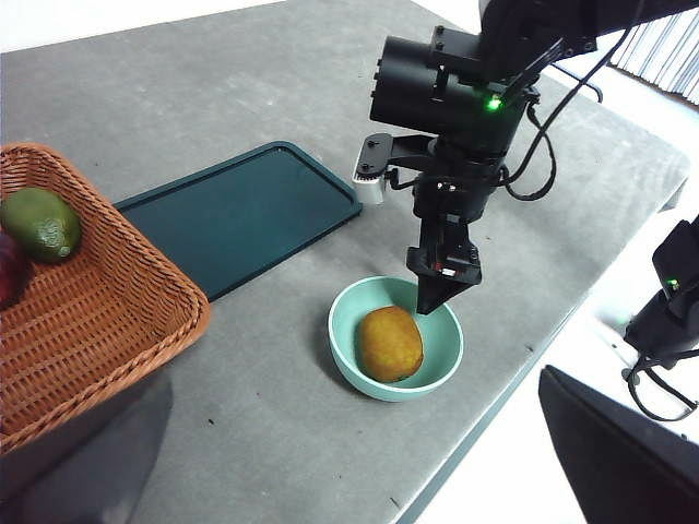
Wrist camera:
the surface at (291, 217) depth = 22.6 inches
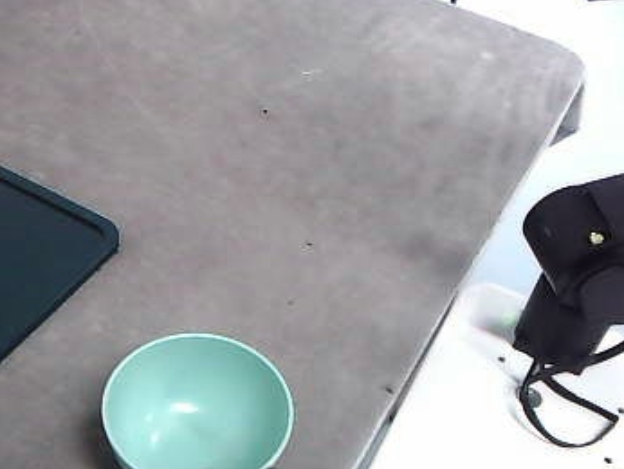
the surface at (280, 87) depth = 34.9 inches
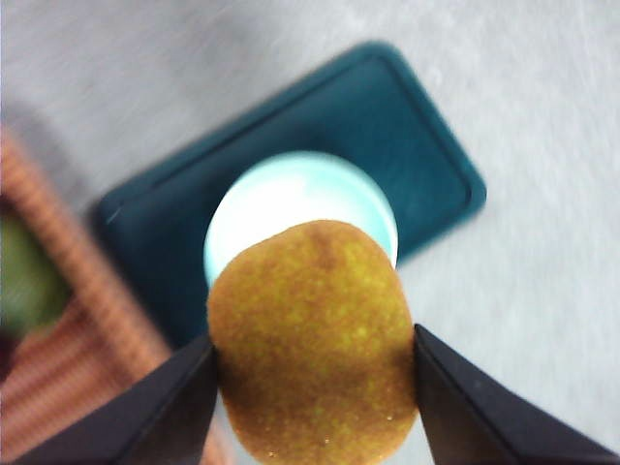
the surface at (360, 55) depth = 13.6 inches
